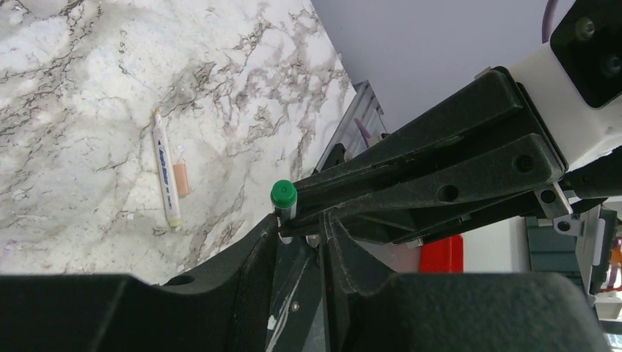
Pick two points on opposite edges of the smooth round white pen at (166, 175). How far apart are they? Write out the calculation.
Actual span ≈ 11.2 cm
Endpoints: (155, 110), (176, 226)
Apparent span = sqrt((176 - 155)^2 + (226 - 110)^2) = 118 px
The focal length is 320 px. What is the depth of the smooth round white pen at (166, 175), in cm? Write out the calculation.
Distance = focal length * actual span / apparent span = 320 * 11.2 / 118 = 30.4 cm
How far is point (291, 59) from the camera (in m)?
0.497
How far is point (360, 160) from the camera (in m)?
0.158
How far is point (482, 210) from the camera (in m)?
0.175
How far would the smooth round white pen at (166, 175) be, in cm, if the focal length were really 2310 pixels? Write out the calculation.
Distance = focal length * actual span / apparent span = 2310 * 11.2 / 118 = 219.3 cm
